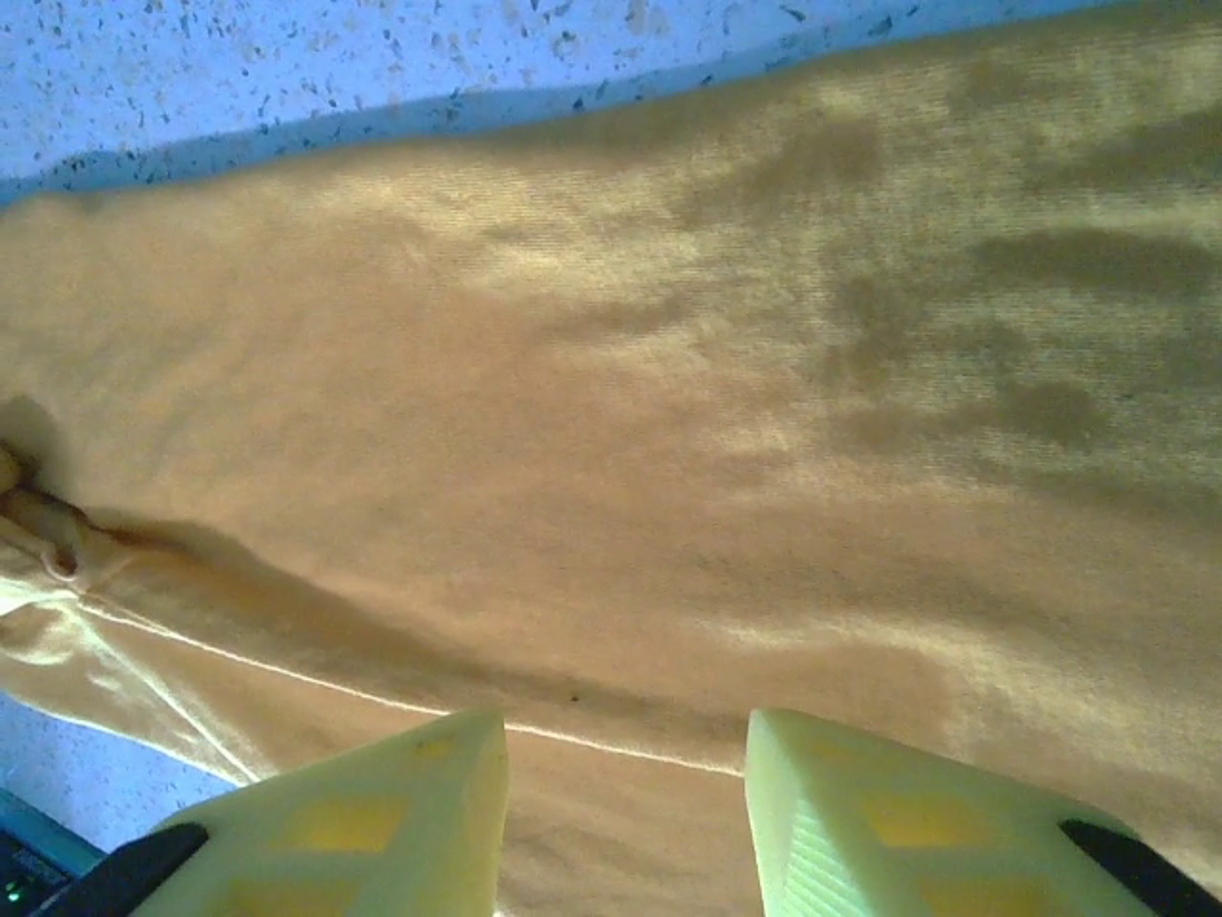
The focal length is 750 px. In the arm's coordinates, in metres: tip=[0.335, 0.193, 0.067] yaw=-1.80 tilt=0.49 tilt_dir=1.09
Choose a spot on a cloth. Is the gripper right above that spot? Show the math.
Cloth: pixel (625, 428)
Spot straight below the gripper: (760, 560)
Error right in the image ≈ -0.027 m
Error up in the image ≈ 0.022 m
Image right, in the arm's axes = (cos(yaw), sin(yaw)) = (cos(-1.80), sin(-1.80)) = (-0.227, -0.974)
Image up, in the arm's axes = (-sin(yaw), cos(yaw)) = (0.974, -0.227)
Move = error right × image right + error up × image up = -0.027 × (-0.227, -0.974) + 0.022 × (0.974, -0.227) = (0.028, 0.021) m
New position = tip + move = (0.335, 0.193) + (0.028, 0.021) = (0.363, 0.214) m
Length of the move = √(0.028² + 0.021²) = 0.035 m
Lined up (within 0.02 m)? 0.035 ≥ 0.02, so no
